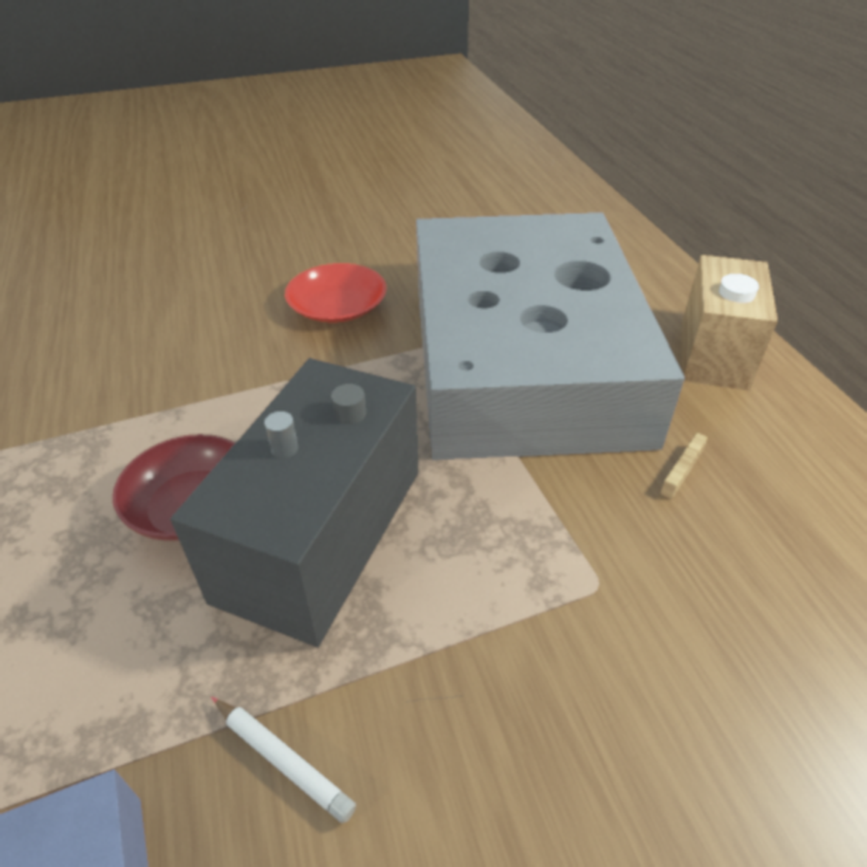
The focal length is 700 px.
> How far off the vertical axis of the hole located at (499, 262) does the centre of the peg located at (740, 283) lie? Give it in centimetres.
Roughly 17.3cm
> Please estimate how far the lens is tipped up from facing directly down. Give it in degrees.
Roughly 46 deg
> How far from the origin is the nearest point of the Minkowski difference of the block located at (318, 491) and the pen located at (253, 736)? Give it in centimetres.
Roughly 4.5cm
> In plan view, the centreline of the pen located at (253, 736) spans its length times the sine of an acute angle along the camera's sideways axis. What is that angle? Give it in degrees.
Roughly 53 deg
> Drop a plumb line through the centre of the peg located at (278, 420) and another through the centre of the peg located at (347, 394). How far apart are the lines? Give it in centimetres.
Roughly 4.3cm
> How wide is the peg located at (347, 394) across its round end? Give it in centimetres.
Roughly 1.8cm
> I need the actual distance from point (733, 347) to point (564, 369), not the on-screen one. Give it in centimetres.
Roughly 14.8cm
